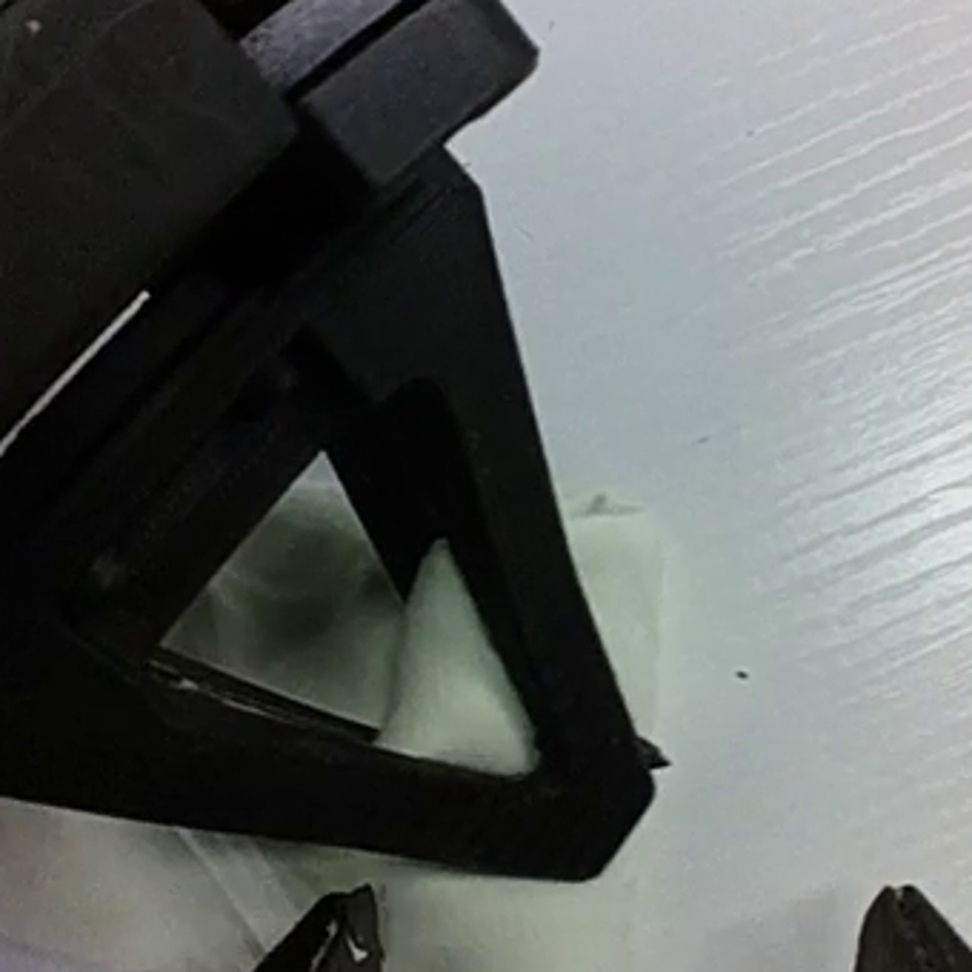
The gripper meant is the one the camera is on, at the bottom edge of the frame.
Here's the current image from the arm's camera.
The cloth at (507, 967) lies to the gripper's left.
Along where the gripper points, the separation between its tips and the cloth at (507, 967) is 0.01 metres.
